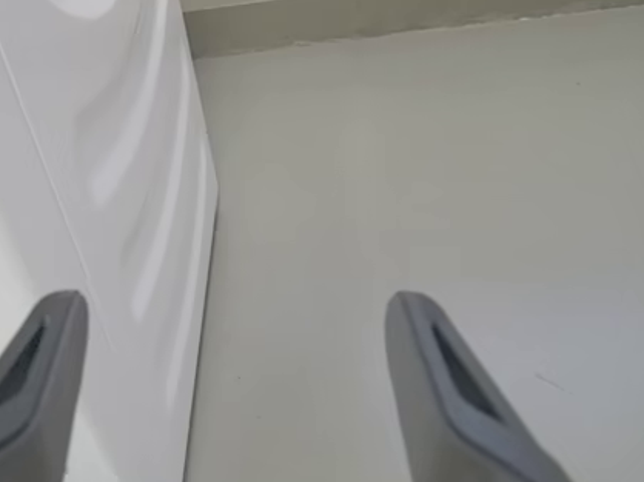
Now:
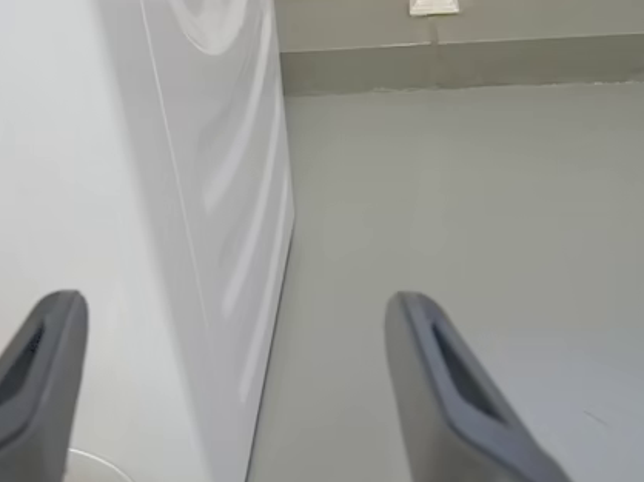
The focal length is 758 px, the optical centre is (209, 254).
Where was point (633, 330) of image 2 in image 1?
[581, 281]
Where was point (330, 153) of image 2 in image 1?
[252, 116]
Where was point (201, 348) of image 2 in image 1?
[105, 365]
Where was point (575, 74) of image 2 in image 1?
[500, 12]
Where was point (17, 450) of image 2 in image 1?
on the gripper
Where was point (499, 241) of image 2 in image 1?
[435, 196]
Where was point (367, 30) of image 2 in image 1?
out of view
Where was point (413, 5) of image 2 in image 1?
out of view
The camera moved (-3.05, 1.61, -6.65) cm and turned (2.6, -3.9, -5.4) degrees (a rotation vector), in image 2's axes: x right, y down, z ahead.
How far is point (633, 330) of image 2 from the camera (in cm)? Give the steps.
In image 1: (581, 281)
Lens distortion: small
With the camera's turn undone = (581, 281) rotated by (-2.6, 3.9, 5.4) degrees = (643, 356)
Disparity in y = 356 − 330 = 26 px
Pixels from centre = 356 − 254 = 102 px
Depth = (focal length × move down − pixels from centre × move ahead) ÷ disparity = (758 × 1.61 − 102 × (-6.65)) ÷ 26 = (1220.38 − (-678.3)) ÷ 26 = 1898.68 ÷ 26 = 73.0 cm
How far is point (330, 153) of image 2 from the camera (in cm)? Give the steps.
In image 1: (252, 116)
Lens distortion: small
With the camera's turn undone = (252, 116) rotated by (-2.6, 3.9, 5.4) degrees = (315, 157)
Disparity in x = 315 − 330 = -15 px
Pixels from centre = 315 − 209 = 106 px
Depth = (focal length × move right − pixels from centre × move ahead) ÷ disparity = (758 × (-3.05) − 106 × (-6.65)) ÷ (-15) = (-2311.9 − (-704.9)) ÷ (-15) = -1607 ÷ (-15) = 107.1 cm
